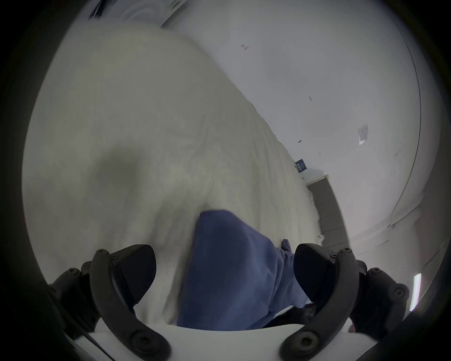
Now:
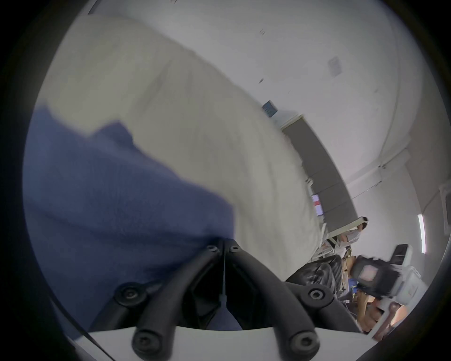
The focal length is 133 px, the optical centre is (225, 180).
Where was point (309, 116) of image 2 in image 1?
[333, 177]
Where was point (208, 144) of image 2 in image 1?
[283, 217]
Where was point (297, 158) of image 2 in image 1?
[314, 215]
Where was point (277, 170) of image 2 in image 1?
[303, 228]
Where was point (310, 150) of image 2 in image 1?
[327, 209]
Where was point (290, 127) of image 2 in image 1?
[314, 185]
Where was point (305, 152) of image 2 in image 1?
[322, 210]
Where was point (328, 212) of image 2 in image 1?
hidden
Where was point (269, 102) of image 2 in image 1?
[302, 160]
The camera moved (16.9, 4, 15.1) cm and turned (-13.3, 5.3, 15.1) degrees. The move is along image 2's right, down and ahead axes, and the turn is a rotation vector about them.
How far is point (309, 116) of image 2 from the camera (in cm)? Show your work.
In image 1: (333, 177)
Lens distortion: too large to triangulate
Estimated depth ~ 128.1 cm
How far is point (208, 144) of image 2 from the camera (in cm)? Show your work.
In image 1: (283, 217)
Lens distortion: too large to triangulate
Estimated depth ~ 21.5 cm
